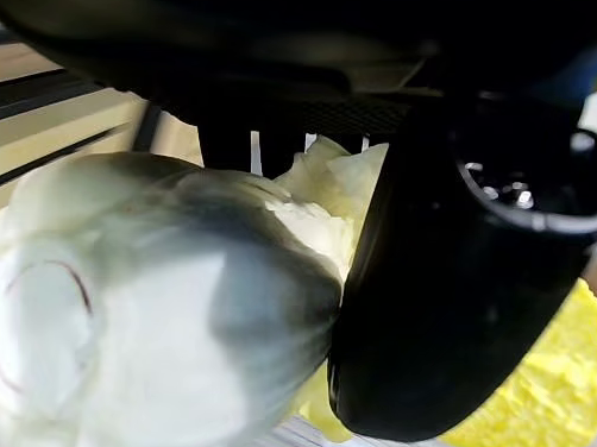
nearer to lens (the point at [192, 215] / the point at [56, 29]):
The point at [56, 29]
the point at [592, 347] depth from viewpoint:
9.0 cm
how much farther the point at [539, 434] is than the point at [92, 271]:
2.6 cm
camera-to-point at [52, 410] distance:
6.8 cm
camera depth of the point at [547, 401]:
9.1 cm
